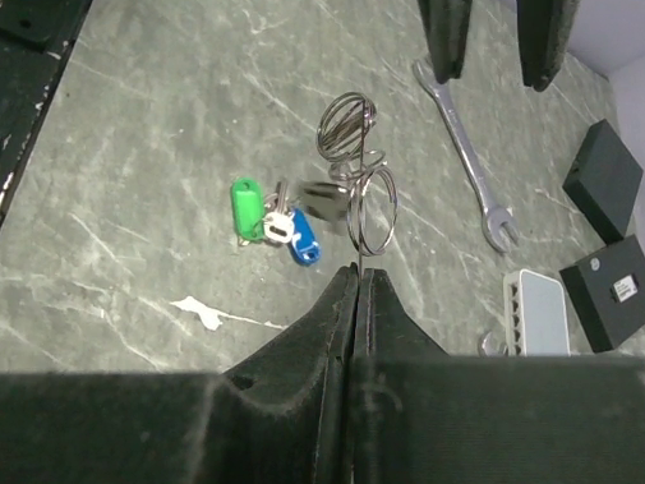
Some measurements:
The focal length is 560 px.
Operator: Which lateral side of the fingertips, as seen in the photo, is the silvery key on?
Robot: Left
Operator: Considering the location of the silvery key at x=323, y=193, what displacement along the camera's left/right, up/down and forward/back would the blue tag at x=304, y=239 need to reach it? Use centimetres.
Robot: 1.2 centimeters right, 3.6 centimeters up, 2.2 centimeters forward
Operator: Which side of the frame should the green tag at x=245, y=208 be slid toward to align with the gripper?
Robot: Right
